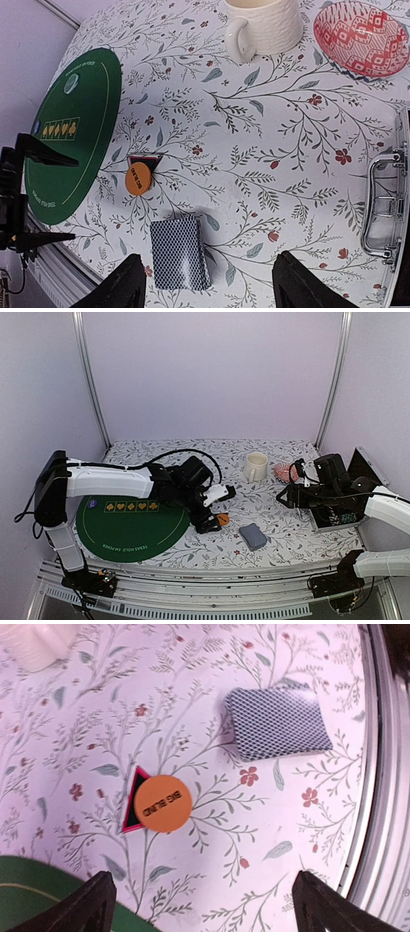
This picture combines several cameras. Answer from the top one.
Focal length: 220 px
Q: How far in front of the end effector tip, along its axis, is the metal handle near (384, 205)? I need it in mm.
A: ~69 mm
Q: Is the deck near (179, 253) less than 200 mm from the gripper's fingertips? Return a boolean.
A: True
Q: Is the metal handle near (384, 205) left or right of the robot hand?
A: Right
